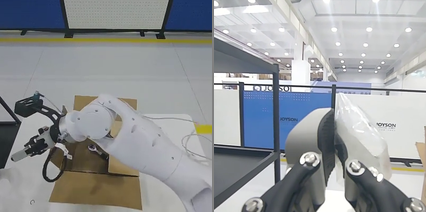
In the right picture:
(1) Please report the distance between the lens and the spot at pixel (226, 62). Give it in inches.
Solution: 19.3 in.
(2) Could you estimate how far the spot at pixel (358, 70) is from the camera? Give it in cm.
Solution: 767.3 cm.
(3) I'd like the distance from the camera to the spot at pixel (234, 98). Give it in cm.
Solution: 275.3 cm.
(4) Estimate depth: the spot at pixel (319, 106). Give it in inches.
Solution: 99.1 in.
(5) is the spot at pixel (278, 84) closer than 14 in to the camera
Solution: Nope.
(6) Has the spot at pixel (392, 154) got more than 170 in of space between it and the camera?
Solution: Nope.
